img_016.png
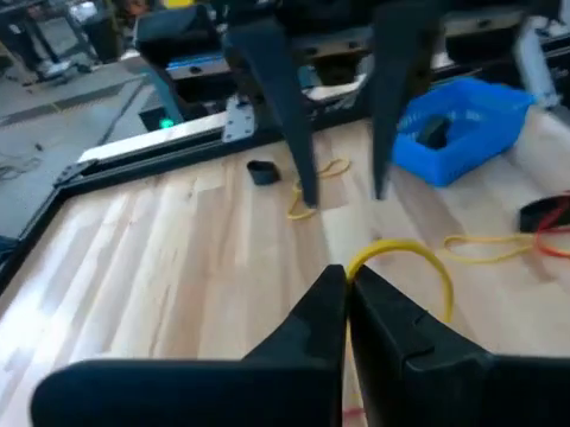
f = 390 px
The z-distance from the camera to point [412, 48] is 15.3 centimeters.
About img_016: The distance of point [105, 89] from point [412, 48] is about 522.8 centimeters.
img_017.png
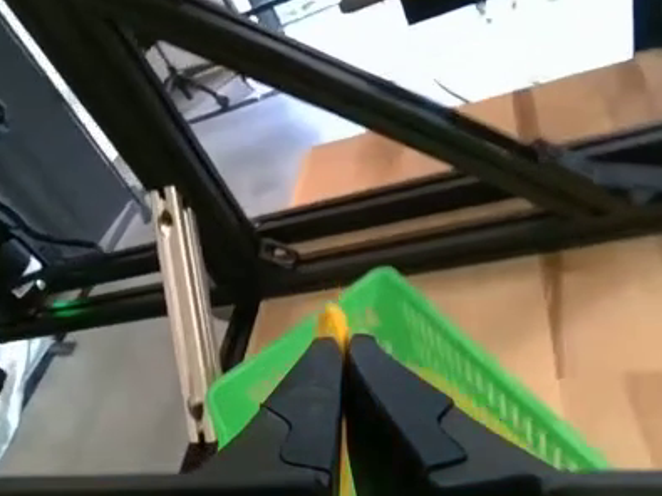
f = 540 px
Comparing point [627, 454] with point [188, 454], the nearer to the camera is point [627, 454].
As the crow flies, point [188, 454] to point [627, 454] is 22.4 centimeters.
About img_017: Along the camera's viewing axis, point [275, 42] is 25.7 centimeters out.
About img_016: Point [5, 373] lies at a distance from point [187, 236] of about 21.8 centimeters.
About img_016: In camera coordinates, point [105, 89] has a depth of 470.0 centimeters.
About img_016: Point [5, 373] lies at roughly 39.1 centimeters from the camera.
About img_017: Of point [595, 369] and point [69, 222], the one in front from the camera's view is point [595, 369].
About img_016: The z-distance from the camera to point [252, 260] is 41.6 centimeters.
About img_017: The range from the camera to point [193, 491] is 3.3 centimeters.
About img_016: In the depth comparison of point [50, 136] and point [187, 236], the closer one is point [187, 236].
